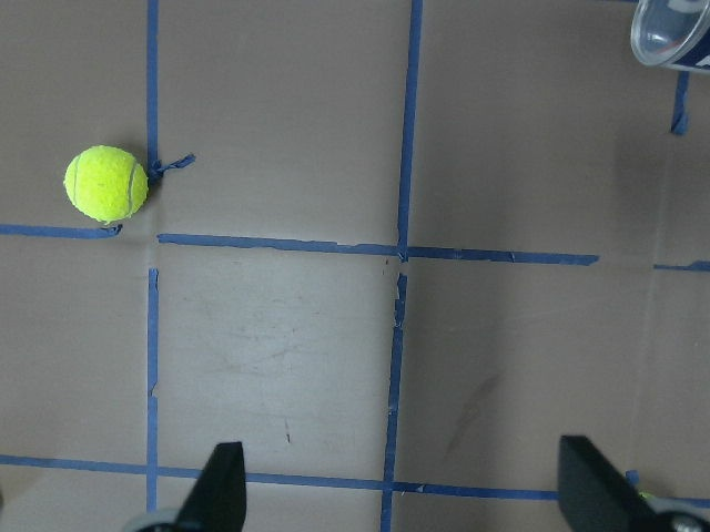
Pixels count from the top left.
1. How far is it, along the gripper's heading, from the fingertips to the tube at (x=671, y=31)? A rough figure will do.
Looks like 10 inches.
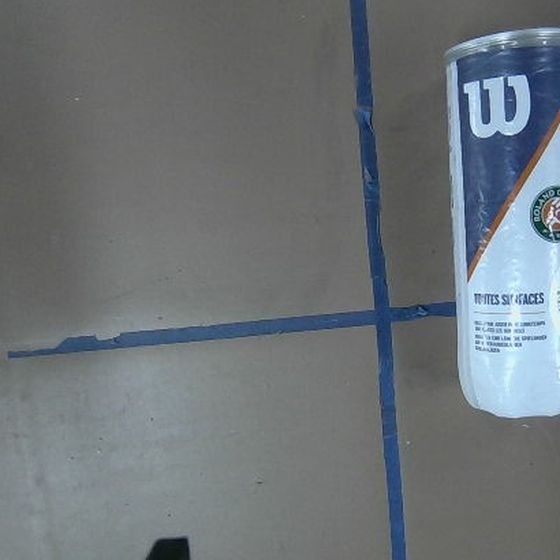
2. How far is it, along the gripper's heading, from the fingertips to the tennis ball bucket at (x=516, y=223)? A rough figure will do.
Looks like 8 inches.
